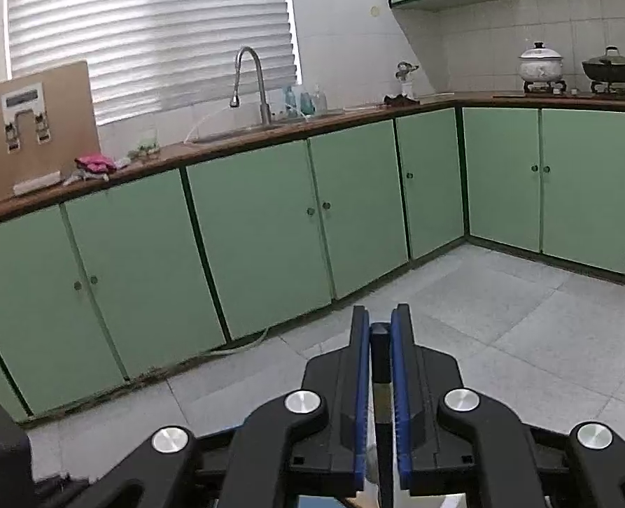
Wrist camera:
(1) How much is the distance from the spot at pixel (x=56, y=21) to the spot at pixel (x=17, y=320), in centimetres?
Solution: 123.2 centimetres
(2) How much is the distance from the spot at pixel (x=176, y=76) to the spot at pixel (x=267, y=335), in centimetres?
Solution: 121.5 centimetres
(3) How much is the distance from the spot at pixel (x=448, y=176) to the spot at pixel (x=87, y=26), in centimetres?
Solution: 189.1 centimetres
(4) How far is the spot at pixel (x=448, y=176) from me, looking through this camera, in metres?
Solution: 2.054 metres
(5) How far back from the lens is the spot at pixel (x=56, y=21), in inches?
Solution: 56.5 inches
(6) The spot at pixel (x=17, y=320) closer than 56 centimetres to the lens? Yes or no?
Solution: no
